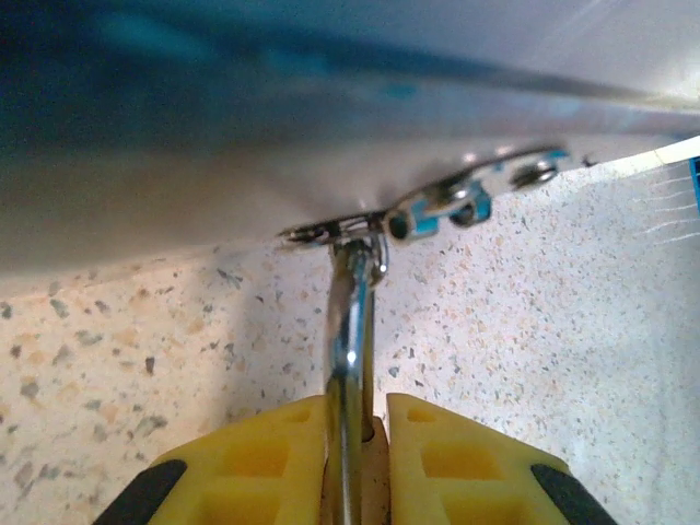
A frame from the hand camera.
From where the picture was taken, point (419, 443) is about 0.07m away.
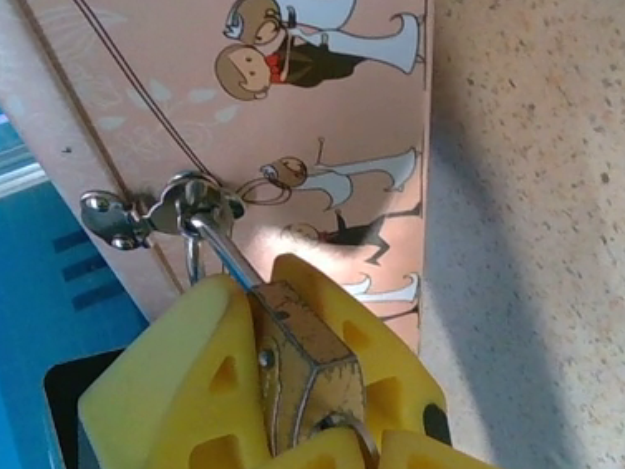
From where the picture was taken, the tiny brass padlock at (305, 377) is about 0.10m away.
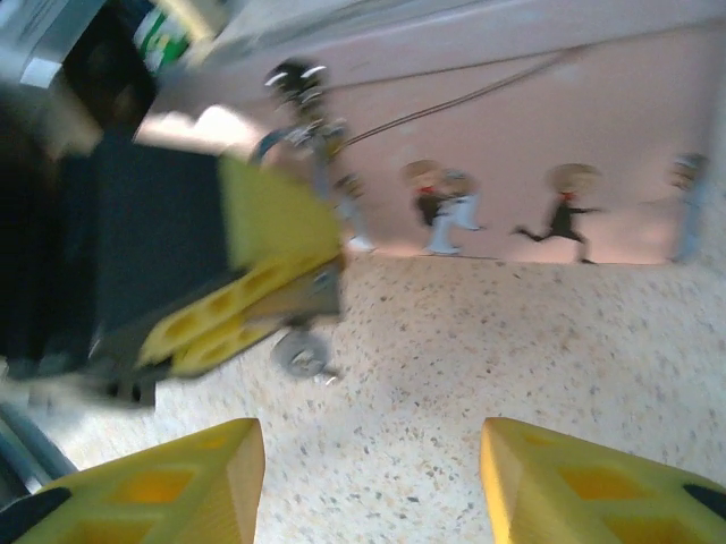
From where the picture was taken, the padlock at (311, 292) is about 0.13m away.
